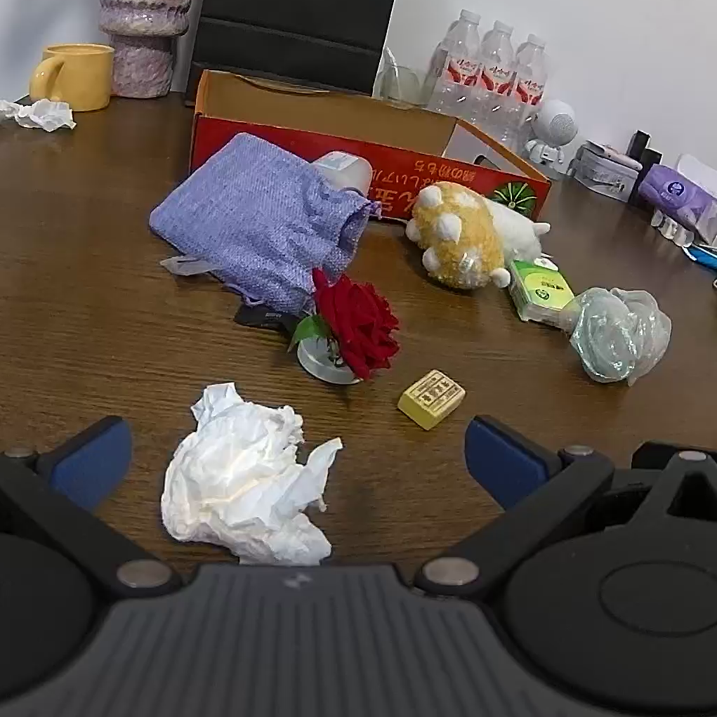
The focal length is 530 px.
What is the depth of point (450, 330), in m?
0.327
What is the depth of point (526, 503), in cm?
7.6
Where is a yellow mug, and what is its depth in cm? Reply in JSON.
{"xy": [74, 76], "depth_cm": 55.7}
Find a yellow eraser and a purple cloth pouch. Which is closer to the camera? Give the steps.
Yellow eraser: pixel (432, 399), depth ≈ 24.6 cm
Purple cloth pouch: pixel (252, 221), depth ≈ 30.8 cm
Comparison: 24.6 < 30.8
Closer: yellow eraser
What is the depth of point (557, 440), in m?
0.253
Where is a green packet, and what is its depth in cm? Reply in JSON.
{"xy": [541, 287], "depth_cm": 36.6}
